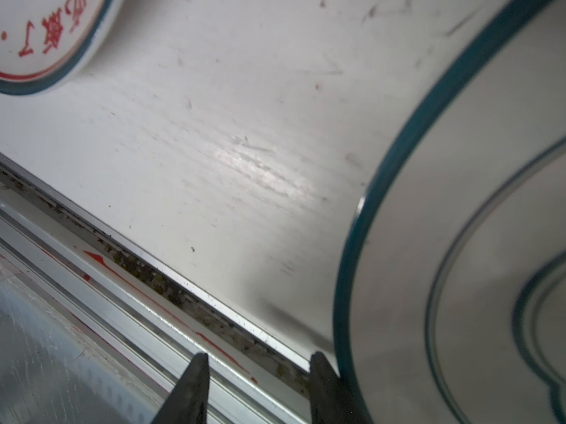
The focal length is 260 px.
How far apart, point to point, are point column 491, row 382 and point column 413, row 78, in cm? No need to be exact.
~9 cm
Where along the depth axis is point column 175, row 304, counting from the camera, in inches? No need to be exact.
~6 in
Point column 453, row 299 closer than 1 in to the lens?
no
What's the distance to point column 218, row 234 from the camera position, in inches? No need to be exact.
~4 in
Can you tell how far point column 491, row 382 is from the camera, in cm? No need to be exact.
~9 cm
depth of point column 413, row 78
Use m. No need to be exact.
~0.07 m
